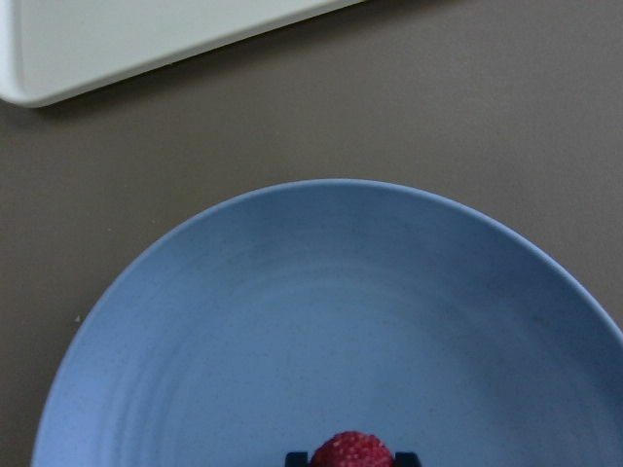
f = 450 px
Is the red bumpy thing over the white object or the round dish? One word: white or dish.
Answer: Dish
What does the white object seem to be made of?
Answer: Smooth plastic
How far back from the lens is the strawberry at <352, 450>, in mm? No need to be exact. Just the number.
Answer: 128
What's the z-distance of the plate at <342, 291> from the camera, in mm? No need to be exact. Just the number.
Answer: 192
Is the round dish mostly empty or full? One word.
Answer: Empty
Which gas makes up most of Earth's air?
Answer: Nitrogen
